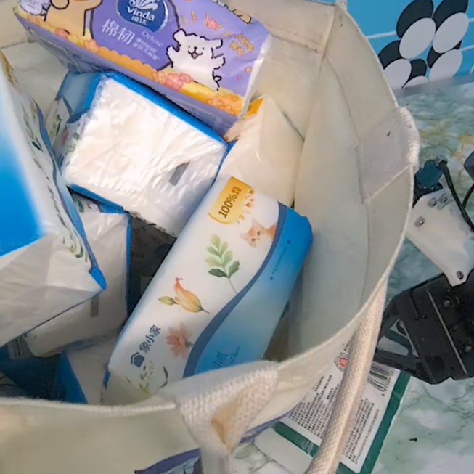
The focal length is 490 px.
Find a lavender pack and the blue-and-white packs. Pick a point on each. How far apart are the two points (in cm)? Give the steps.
Lavender pack: pixel (137, 21), depth ≈ 26.8 cm
Blue-and-white packs: pixel (206, 292), depth ≈ 25.4 cm
Offset in the image plane ≈ 14.4 cm
Depth offset = 26.8 - 25.4 = 1.4 cm
Straight-line distance = √(offset in the image plane² + depth offset²) = √(14.4² + 1.4²) = 14.5 cm
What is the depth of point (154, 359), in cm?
23.4
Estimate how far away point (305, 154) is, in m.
0.337
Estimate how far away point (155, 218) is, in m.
0.301
